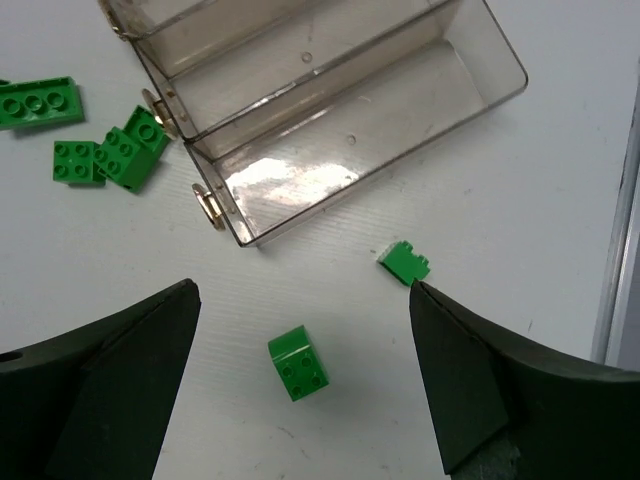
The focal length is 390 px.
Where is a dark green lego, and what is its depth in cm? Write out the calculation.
Position in the image: (292, 350)
Edges: (283, 335), (312, 392)
Size in the image = √((312 - 283)² + (392 - 335)²) = 64 px
Real size ≈ 4.8 cm
Depth = focal length × real size / size in the image = 390 × 4.8 / 64 = 29.2 cm
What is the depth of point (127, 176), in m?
0.295
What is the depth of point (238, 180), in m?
0.320
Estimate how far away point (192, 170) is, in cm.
32.2
